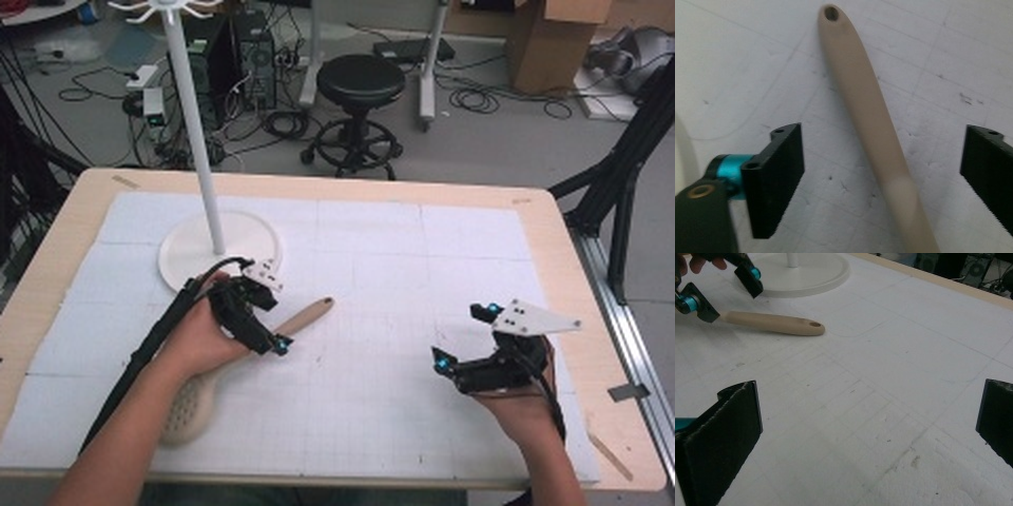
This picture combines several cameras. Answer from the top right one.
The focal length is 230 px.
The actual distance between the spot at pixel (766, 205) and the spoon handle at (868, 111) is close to 7.3 cm.
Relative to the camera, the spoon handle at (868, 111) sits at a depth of 12.4 cm.
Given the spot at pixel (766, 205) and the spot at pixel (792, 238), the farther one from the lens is the spot at pixel (792, 238).
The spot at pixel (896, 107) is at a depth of 13.8 cm.
